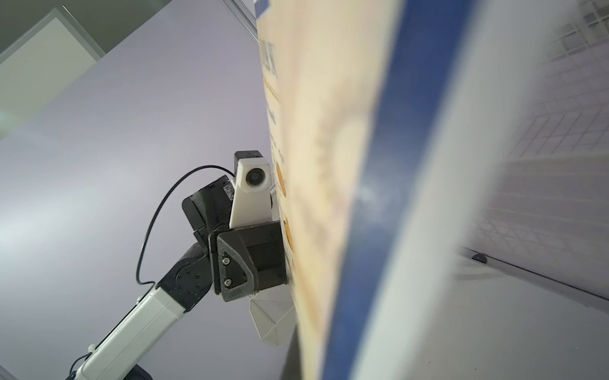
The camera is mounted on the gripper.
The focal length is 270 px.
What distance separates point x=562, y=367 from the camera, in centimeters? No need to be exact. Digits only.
37
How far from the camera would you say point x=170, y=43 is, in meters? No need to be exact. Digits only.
0.71
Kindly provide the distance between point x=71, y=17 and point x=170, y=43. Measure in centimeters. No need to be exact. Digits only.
37
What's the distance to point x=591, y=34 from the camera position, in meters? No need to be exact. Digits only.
0.18
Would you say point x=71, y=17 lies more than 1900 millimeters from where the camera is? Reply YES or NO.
NO
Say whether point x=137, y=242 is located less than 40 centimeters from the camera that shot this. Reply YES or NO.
NO
